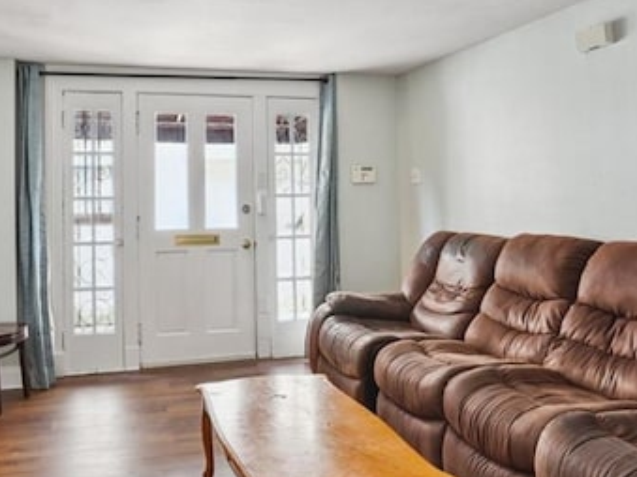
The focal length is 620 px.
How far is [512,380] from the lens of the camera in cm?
273

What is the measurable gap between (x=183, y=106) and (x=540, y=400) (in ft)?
10.8

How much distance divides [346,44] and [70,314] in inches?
108

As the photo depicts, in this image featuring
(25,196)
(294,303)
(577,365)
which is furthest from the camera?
(294,303)

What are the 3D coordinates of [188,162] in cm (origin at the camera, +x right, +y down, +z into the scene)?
(-100, -59, 469)

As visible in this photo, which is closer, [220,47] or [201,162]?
[220,47]

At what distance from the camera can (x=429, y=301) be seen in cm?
409

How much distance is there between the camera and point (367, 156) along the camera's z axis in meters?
5.16

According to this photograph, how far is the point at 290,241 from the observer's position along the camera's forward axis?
5061 millimetres

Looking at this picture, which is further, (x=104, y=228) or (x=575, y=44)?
(x=104, y=228)

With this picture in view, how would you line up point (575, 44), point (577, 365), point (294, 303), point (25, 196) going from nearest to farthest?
point (577, 365)
point (575, 44)
point (25, 196)
point (294, 303)

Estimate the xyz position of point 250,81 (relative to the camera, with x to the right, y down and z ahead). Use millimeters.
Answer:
(-542, -1239, 4832)

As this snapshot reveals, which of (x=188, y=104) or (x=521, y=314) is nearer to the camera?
(x=521, y=314)

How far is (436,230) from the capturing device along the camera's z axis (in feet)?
15.7

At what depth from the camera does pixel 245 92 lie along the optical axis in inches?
190

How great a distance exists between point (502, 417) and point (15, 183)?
11.2 ft

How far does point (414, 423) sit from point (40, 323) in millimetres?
2641

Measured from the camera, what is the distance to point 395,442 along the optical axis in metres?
2.22

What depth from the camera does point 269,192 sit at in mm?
4949

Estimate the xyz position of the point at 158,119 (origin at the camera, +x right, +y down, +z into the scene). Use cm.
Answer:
(-122, -91, 460)

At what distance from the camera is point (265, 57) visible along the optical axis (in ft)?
14.1

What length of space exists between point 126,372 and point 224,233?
1269mm

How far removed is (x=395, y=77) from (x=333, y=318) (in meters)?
2.26
